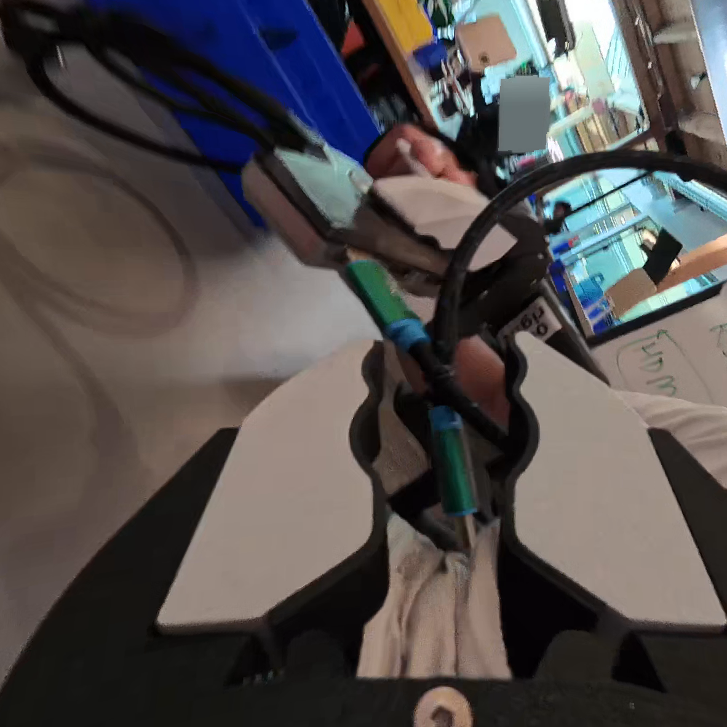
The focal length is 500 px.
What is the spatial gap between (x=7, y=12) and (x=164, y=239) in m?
0.137

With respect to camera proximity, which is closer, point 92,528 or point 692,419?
point 92,528

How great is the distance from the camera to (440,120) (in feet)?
5.931

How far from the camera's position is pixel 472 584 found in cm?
46.7

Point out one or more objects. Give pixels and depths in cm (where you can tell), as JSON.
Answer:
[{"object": "small white sticker", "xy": [528, 322]}, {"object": "white board", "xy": [683, 361], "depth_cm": 63.8}]

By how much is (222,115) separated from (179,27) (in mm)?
231

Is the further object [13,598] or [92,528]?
[92,528]

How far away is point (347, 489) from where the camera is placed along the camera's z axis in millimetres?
81

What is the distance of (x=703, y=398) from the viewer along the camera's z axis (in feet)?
2.003

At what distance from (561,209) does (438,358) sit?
5.213 metres

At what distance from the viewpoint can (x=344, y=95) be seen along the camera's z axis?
58.4 cm

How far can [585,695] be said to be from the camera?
46 millimetres

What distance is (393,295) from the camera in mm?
158

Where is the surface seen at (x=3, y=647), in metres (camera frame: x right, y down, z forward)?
(-0.127, 0.105, 0.207)

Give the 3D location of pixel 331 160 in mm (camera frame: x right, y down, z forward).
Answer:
(-9, -79, 201)

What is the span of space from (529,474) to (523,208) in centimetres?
18.6

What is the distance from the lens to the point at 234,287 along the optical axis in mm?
414

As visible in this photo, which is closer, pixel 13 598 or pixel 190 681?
pixel 190 681
